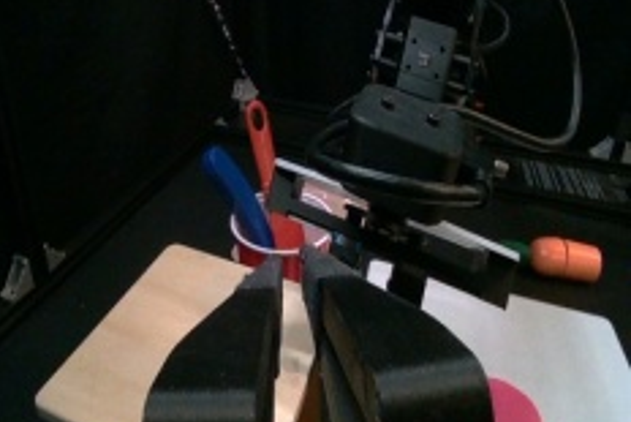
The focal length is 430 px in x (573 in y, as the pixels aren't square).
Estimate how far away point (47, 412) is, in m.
0.25
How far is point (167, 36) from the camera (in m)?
0.69
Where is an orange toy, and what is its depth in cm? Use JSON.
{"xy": [567, 260], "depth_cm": 50.1}
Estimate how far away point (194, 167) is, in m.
0.73
